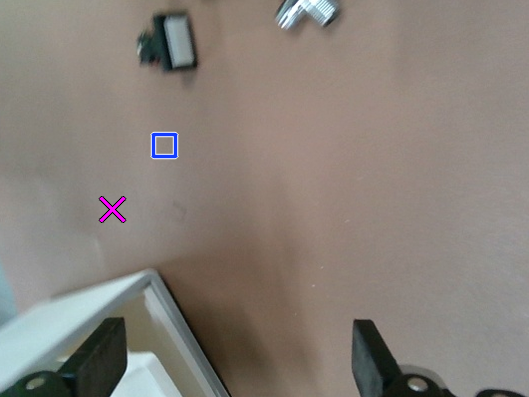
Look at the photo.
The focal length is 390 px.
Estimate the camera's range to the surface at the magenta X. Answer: Approximately 51.1cm.
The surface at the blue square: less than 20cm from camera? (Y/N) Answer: N
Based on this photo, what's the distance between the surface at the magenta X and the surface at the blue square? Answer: Around 14.5cm.
